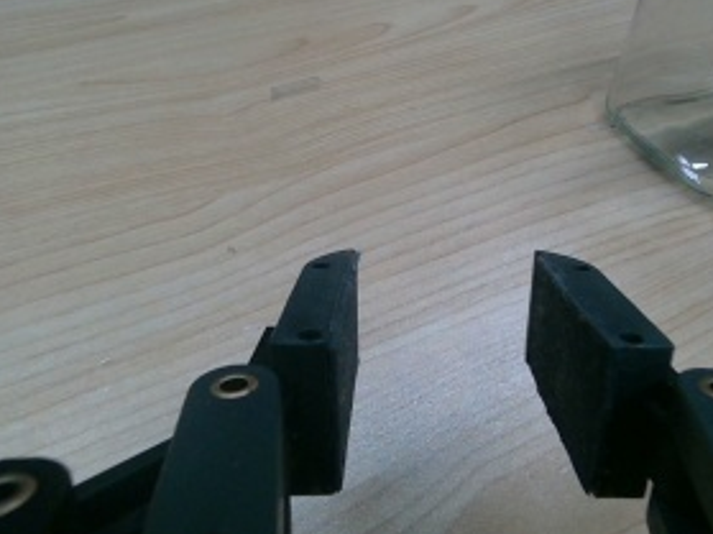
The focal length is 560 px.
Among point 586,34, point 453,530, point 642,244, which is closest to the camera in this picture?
point 453,530

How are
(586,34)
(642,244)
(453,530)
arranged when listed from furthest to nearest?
(586,34) > (642,244) > (453,530)

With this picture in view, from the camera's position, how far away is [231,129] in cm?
29.4

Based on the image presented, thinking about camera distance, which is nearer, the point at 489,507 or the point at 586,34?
the point at 489,507

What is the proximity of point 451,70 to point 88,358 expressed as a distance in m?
0.25

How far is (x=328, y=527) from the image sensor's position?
17.0 cm

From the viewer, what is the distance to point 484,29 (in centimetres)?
35.4

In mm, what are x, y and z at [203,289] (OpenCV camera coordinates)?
(-61, 9, 226)

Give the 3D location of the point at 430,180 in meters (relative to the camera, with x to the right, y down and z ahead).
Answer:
(0.037, -0.043, 0.271)

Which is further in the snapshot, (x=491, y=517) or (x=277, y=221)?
(x=277, y=221)

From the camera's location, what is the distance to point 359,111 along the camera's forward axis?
0.997 ft

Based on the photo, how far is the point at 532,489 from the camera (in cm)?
18.1

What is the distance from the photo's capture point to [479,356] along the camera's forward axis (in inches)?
8.32

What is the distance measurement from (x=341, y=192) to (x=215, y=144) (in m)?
0.07

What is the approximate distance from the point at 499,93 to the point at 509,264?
0.12 meters

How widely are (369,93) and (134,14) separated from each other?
17.2 cm

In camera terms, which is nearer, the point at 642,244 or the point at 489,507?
the point at 489,507

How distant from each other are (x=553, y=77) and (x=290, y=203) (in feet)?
0.59

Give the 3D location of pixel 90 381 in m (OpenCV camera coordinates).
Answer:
(-0.091, 0.040, 0.196)

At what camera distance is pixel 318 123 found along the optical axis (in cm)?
29.8

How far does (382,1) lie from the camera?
1.229ft

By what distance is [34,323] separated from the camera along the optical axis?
0.689 ft

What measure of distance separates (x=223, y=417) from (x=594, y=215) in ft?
0.76
